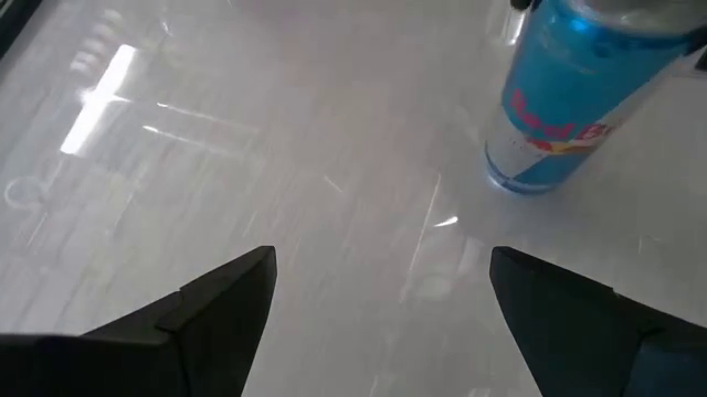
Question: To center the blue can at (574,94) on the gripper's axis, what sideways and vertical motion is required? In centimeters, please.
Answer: Go 7.3 centimeters to the right and 4.8 centimeters up.

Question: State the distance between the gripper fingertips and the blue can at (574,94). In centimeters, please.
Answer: It's 9.8 centimeters.

